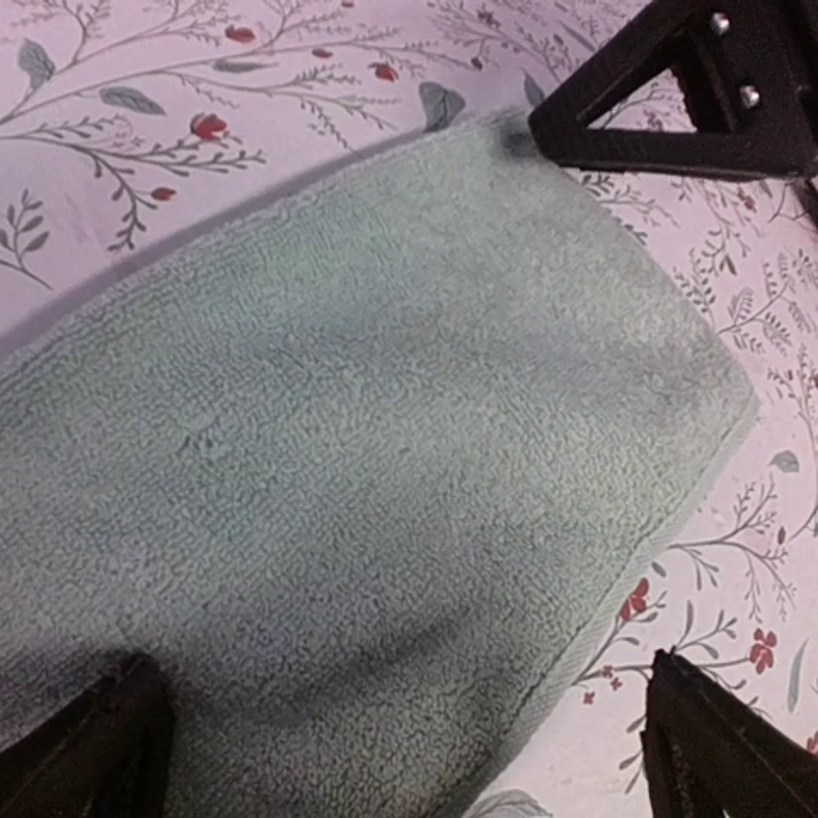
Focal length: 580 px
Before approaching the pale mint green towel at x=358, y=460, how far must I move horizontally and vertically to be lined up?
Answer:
0.010 meters left, then 0.025 meters up
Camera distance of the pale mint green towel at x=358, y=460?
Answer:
about 0.119 meters
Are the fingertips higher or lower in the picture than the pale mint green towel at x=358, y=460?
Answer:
lower
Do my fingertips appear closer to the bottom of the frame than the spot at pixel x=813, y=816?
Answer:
no
